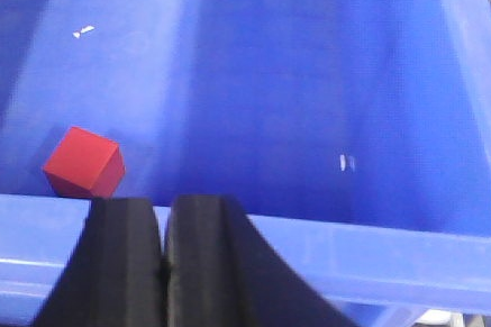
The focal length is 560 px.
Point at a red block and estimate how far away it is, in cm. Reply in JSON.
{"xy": [85, 166], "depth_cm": 33.1}
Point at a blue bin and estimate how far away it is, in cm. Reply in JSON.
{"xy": [255, 7], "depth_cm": 46.6}
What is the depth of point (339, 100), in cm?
39.8
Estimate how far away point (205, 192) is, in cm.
35.7
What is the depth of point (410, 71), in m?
0.26
